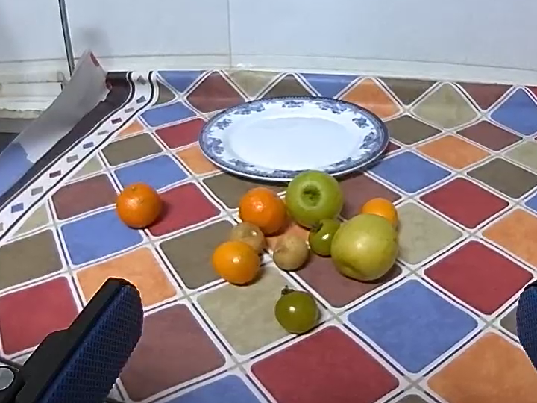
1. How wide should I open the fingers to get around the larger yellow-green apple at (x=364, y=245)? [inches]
1.8 in
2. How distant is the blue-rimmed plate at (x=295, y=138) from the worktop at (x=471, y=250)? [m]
0.259 m
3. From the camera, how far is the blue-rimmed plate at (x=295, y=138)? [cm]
55.1 cm
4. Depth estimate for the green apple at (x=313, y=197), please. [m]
0.382 m
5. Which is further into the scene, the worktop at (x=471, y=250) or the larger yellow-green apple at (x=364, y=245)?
The worktop
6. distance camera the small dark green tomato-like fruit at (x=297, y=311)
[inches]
11.3 in
